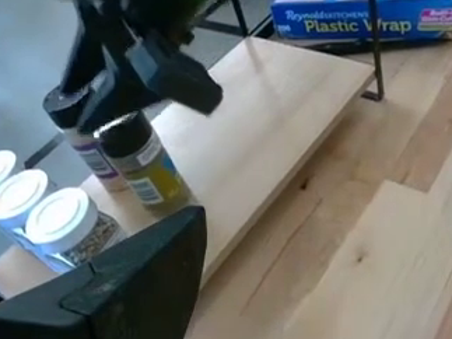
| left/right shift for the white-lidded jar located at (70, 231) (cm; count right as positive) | -14.9 |
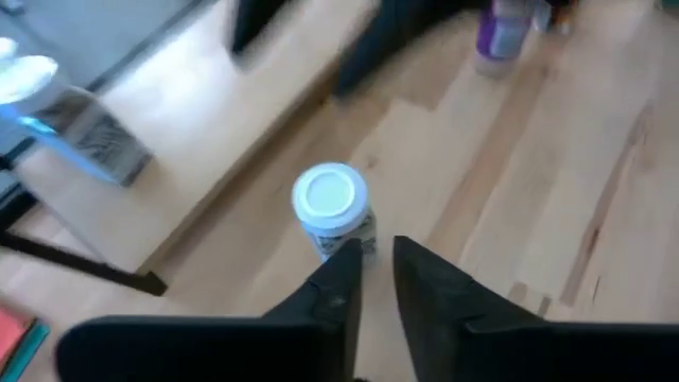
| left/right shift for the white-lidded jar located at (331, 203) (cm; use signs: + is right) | -1.6 |
